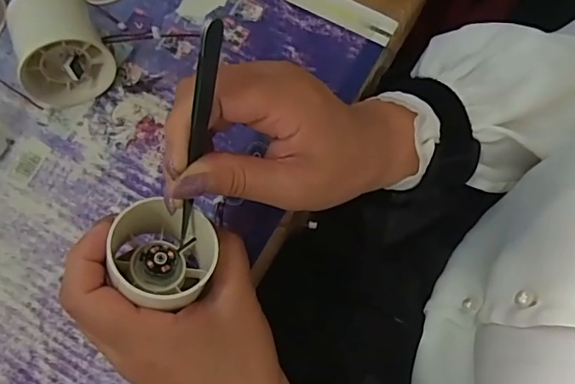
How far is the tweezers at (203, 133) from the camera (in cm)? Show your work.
Edges: (209, 23), (183, 242)
Real span across the view ≈ 9.6 cm
Span in pixels = √((209 - 183)² + (242 - 23)²) = 221 px
Focal length ≈ 490 px
Depth = focal length · real span / span in pixels = 490 · 9.6 / 221 = 21.3 cm
